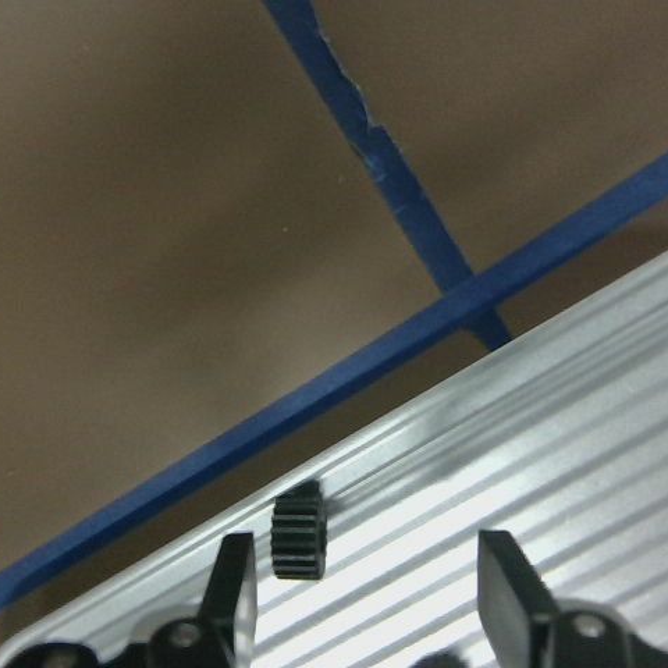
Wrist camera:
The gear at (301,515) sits 16.8 centimetres from the camera.
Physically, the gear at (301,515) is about 2.4 centimetres in length.
